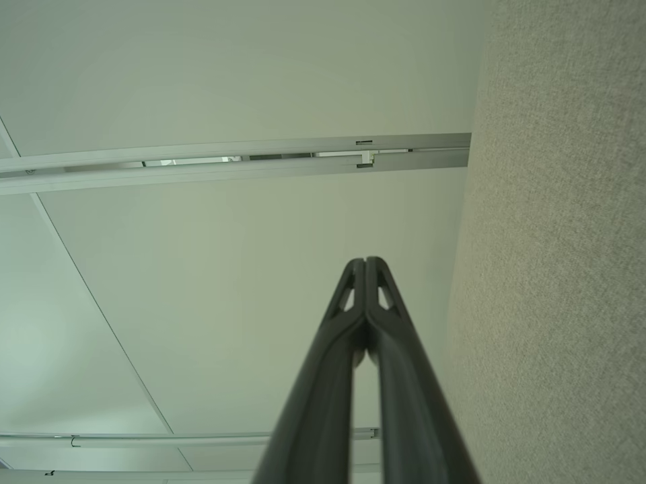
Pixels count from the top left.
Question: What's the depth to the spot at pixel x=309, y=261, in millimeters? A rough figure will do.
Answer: 577 millimetres

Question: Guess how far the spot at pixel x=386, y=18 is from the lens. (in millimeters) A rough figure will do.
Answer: 410 millimetres

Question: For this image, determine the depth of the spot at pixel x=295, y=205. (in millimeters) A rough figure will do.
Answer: 540 millimetres

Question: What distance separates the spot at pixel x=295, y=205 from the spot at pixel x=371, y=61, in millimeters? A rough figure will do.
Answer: 236 millimetres

